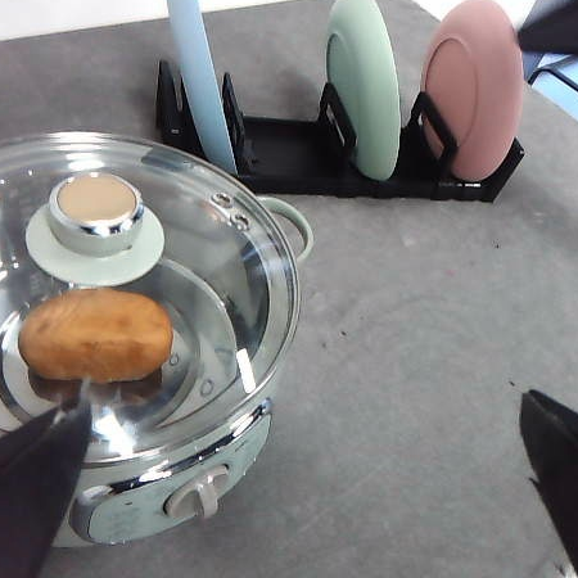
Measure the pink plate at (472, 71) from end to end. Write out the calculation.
Physical size ≈ 17.1 cm
Edge pixels: (450, 12), (503, 156)
Size in the image = √((503 − 450)² + (156 − 12)²) = 153 px
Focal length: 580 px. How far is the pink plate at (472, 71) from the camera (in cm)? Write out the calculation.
Distance from the camera = focal length × physical size / size in the image = 580 × 17.1 / 153 = 64.8 cm
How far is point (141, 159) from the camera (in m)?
0.428
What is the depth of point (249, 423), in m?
0.330
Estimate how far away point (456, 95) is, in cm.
65.0
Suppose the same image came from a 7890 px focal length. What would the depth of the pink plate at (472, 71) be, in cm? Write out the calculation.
Distance from the camera = focal length × physical size / size in the image = 7890 × 17.1 / 153 = 881.8 cm
